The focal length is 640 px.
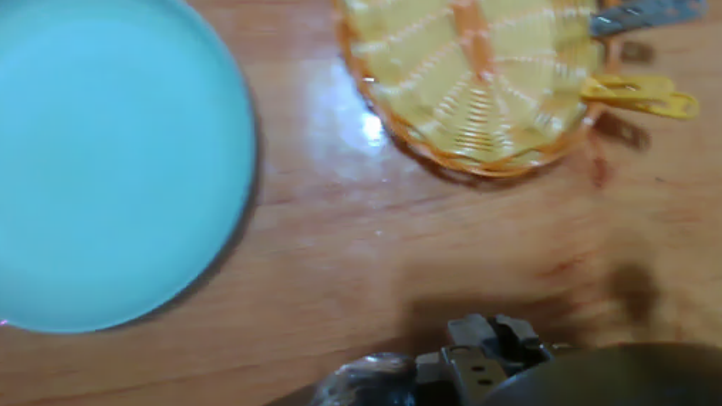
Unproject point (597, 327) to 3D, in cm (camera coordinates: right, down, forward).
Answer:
(12.8, 6.7, 34.6)

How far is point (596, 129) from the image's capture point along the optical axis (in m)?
0.35

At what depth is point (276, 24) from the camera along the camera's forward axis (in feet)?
1.17

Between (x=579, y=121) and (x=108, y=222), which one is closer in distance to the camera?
(x=579, y=121)

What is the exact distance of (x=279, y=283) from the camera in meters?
0.35

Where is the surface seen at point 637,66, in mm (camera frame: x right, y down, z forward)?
(150, -74, 346)

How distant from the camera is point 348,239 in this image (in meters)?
0.35

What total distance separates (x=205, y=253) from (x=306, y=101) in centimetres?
9.8

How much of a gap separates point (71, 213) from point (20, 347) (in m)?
0.08

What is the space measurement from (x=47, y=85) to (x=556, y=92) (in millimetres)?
274

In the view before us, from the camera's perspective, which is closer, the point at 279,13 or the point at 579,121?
the point at 579,121

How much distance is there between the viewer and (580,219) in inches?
13.66

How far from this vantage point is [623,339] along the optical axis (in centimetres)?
34.7

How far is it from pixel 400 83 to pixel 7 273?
0.775ft

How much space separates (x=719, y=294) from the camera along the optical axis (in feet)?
1.13

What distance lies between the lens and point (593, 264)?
346 millimetres

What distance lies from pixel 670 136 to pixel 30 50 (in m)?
0.35

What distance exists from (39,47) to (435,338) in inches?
10.53

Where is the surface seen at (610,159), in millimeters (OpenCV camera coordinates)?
(135, -24, 346)

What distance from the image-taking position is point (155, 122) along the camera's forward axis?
0.35m
